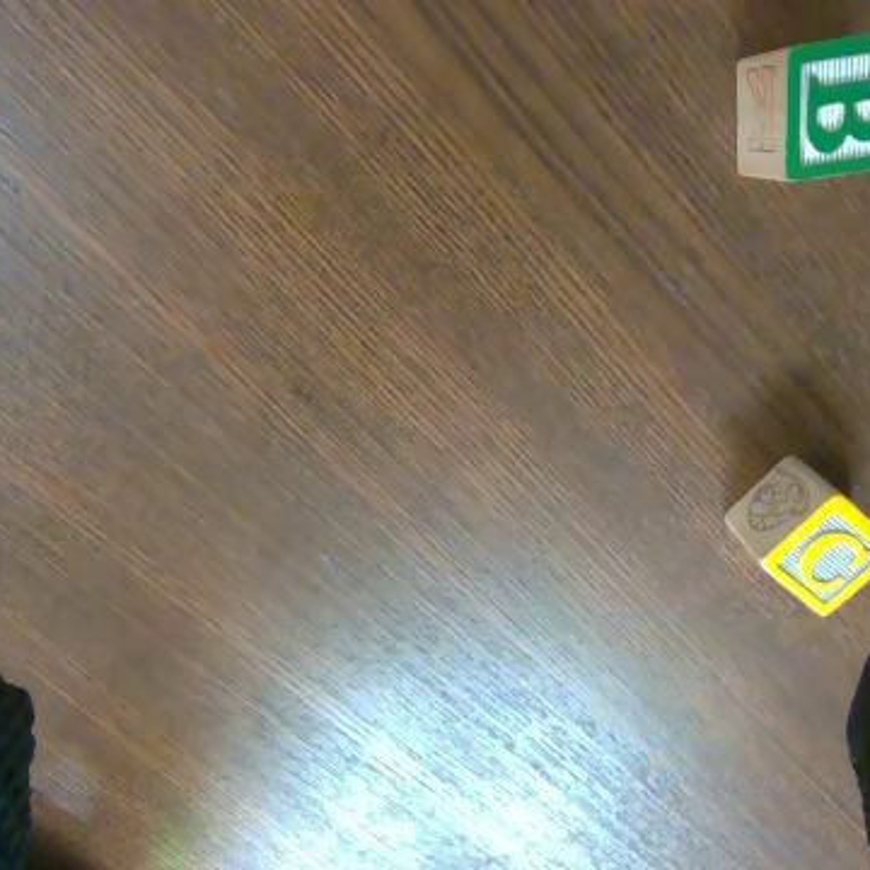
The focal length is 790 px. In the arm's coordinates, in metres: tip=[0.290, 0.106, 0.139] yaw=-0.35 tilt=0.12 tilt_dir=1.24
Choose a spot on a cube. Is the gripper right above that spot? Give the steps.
Cube: at (827, 93)
Spot straight below the gripper: (416, 385)
Gap right in the image: about 0.094 m
Gap up in the image: about 0.080 m
Image right, in the arm's axes = (cos(yaw), sin(yaw)) = (cos(-0.35), sin(-0.35)) = (0.939, -0.343)
Image up, in the arm's axes = (-sin(yaw), cos(yaw)) = (0.343, 0.939)
Move = gap right * image right + gap up * image up = 0.094 * (0.939, -0.343) + 0.080 * (0.343, 0.939) = (0.116, 0.043) m
Goal = tip + move = (0.290, 0.106) + (0.116, 0.043) = (0.406, 0.149) m
Length of the move = sqrt(0.116^2 + 0.043^2) = 0.124 m
Lined up (within 0.02 m)? 0.124 >= 0.02, so no
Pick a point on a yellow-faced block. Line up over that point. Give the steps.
Yellow-faced block: at (837, 552)
Spot straight below the gripper: (416, 385)
Gap right in the image: about 0.120 m
Gap up in the image: about -0.040 m
Image right, in the arm's axes = (cos(yaw), sin(yaw)) = (cos(-0.35), sin(-0.35)) = (0.939, -0.343)
Image up, in the arm's axes = (-sin(yaw), cos(yaw)) = (0.343, 0.939)
Move = gap right * image right + gap up * image up = 0.120 * (0.939, -0.343) + (-0.040) * (0.343, 0.939) = (0.099, -0.079) m
Goal = tip + move = (0.290, 0.106) + (0.099, -0.079) = (0.389, 0.027) m
Length of the move = sqrt(0.099^2 + (-0.079)^2) = 0.127 m
Lined up to begin with (within 0.02 m)? 0.127 >= 0.02, so no
